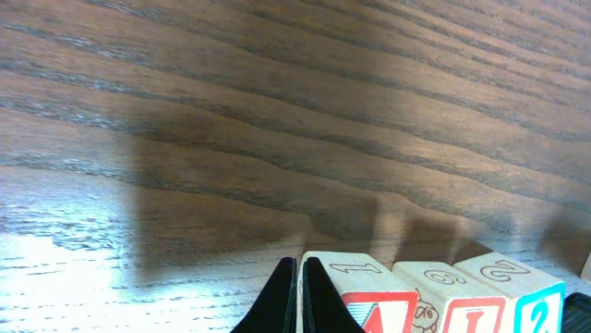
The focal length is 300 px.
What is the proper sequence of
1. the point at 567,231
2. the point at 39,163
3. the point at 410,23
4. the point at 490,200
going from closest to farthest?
the point at 39,163, the point at 410,23, the point at 490,200, the point at 567,231

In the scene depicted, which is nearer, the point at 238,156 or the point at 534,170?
the point at 238,156

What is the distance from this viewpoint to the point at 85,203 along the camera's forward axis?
3.45 inches

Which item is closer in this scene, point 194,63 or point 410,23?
point 194,63

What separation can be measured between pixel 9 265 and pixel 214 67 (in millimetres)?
81

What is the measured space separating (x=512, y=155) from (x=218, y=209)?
14.0 centimetres

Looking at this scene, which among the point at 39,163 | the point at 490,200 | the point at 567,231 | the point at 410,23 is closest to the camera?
the point at 39,163

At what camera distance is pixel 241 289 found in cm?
10.7

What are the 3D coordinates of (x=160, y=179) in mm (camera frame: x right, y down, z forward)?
(-43, 4, 93)

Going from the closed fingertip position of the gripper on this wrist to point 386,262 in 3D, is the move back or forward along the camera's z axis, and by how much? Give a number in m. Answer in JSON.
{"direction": "forward", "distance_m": 0.032}

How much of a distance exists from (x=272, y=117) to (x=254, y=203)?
3.0 centimetres

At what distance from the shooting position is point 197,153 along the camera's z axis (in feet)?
0.314

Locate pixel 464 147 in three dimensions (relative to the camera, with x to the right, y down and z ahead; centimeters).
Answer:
(7.5, -0.9, 13.4)

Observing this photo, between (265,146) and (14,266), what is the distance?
0.261 ft

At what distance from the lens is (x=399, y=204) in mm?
126

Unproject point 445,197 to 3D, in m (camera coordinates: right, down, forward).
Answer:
(0.066, 0.014, 0.134)

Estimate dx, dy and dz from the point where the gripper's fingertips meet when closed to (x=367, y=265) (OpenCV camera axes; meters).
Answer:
(0.026, 0.002, 0.014)

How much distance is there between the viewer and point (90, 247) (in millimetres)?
89

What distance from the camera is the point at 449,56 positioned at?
0.407ft

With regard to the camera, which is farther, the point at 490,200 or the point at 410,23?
the point at 490,200

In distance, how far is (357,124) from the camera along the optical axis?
11.4 cm

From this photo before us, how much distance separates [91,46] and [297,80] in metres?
0.061

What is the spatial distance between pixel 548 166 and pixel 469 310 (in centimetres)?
10.2

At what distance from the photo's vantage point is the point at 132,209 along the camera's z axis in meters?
0.092

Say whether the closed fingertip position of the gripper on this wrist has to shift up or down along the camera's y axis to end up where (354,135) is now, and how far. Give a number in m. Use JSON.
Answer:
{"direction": "up", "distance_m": 0.046}

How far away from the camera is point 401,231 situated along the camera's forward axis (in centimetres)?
12.8

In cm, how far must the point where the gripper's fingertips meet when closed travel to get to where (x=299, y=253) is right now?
1.8
